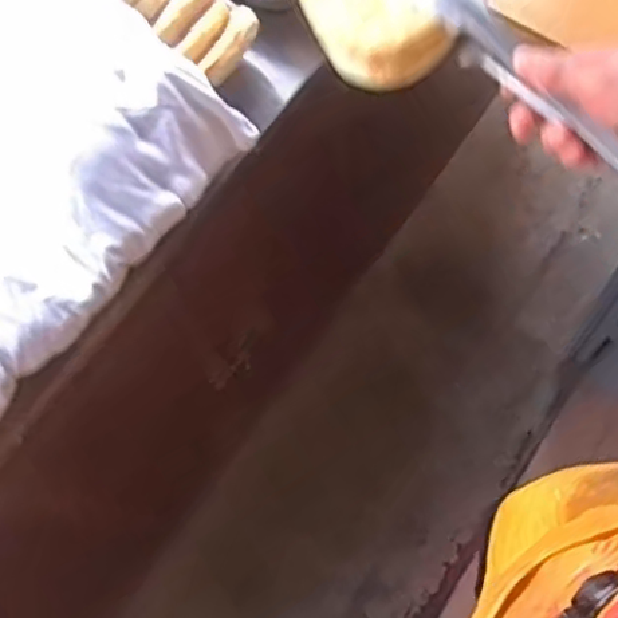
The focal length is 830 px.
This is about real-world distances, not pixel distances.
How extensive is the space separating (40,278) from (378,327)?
39.74 inches

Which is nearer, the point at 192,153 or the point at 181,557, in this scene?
the point at 192,153

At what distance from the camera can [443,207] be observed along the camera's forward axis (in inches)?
66.70

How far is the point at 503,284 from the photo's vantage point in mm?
1669

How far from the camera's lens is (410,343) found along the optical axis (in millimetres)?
1622

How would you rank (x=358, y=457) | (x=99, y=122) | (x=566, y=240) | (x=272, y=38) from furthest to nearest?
1. (x=566, y=240)
2. (x=358, y=457)
3. (x=272, y=38)
4. (x=99, y=122)

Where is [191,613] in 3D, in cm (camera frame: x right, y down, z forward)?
(-18.9, 49.9, 139.3)

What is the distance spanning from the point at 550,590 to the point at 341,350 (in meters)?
1.091

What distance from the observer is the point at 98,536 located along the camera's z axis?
132.2 cm

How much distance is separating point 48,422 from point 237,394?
310 mm

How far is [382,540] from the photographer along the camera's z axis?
146.1 cm

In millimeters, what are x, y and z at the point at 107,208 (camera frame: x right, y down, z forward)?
(-156, -79, 682)

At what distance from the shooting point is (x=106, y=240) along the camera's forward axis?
2.233ft

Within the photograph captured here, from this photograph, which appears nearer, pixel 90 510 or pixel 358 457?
pixel 90 510

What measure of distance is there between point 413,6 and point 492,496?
1088 millimetres

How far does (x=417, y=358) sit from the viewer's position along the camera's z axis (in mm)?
1615

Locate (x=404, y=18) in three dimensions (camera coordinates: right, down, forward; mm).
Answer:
(69, -207, 593)

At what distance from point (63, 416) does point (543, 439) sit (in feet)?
2.762

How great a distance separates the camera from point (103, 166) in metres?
0.684

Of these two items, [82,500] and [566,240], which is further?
[566,240]

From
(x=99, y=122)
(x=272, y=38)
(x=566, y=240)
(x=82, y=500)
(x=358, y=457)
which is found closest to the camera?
(x=99, y=122)

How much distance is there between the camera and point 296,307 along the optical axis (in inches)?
61.90

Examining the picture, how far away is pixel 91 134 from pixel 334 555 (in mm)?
970
